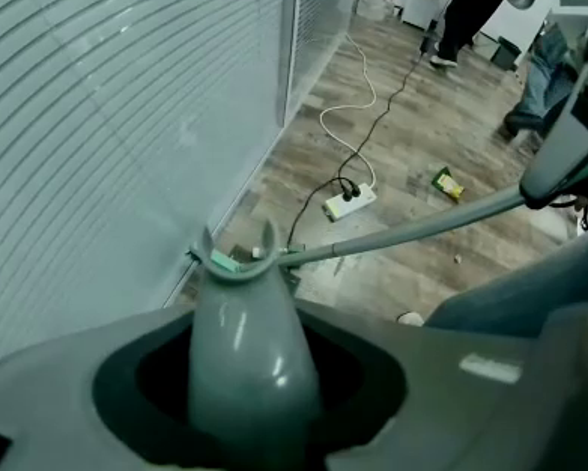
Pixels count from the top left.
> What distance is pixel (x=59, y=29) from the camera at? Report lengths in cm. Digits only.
8.0
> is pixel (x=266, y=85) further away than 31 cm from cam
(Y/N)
Y
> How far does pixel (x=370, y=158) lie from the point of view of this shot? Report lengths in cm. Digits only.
96.1
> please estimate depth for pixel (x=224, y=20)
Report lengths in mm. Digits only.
289
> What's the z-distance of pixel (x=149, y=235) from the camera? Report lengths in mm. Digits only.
426
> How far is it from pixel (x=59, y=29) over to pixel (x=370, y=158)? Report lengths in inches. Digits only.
41.3
